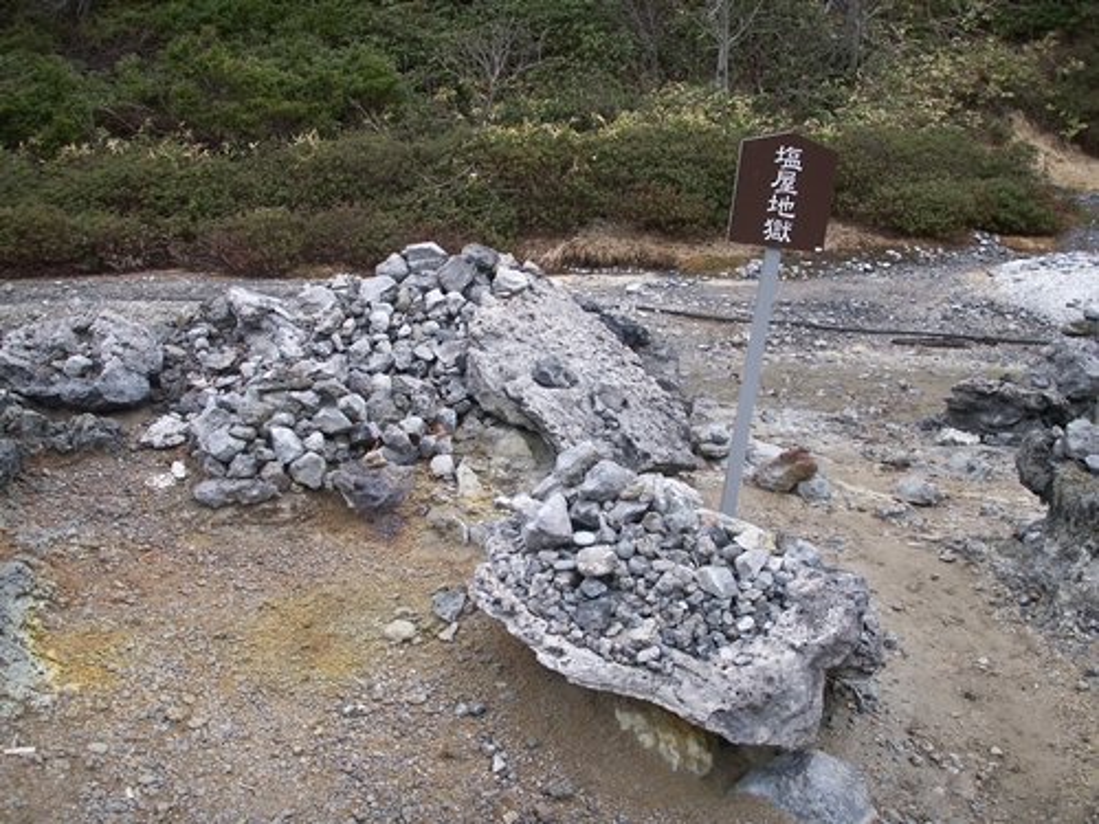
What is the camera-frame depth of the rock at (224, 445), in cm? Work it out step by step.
Edges: (208, 434), (237, 455)
Physical size across the view ~ 16.8 cm
Size in the image = sqrt((237 - 208)**2 + (455 - 434)**2) = 36 px
Focal length ~ 1170 px
Depth = focal length * physical size / size in the image = 1170 * 16.8 / 36 = 546.0 cm
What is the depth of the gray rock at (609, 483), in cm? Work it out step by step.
Edges: (584, 500), (621, 466)
Physical size across the view ~ 17.5 cm
Size in the image = sqrt((621 - 584)**2 + (500 - 466)**2) = 50 px
Depth = focal length * physical size / size in the image = 1170 * 17.5 / 50 = 409.5 cm
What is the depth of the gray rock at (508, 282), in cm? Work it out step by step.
Edges: (492, 281), (530, 281)
Physical size across the view ~ 21.3 cm
Size in the image = 530 - 492 = 38 px
Depth = focal length * physical size / size in the image = 1170 * 21.3 / 38 = 655.8 cm
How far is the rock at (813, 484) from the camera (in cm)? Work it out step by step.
Edges: (795, 489), (831, 488)
Physical size across the view ~ 16.0 cm
Size in the image = sqrt((831 - 795)**2 + (489 - 488)**2) = 36 px
Depth = focal length * physical size / size in the image = 1170 * 16.0 / 36 = 520.0 cm
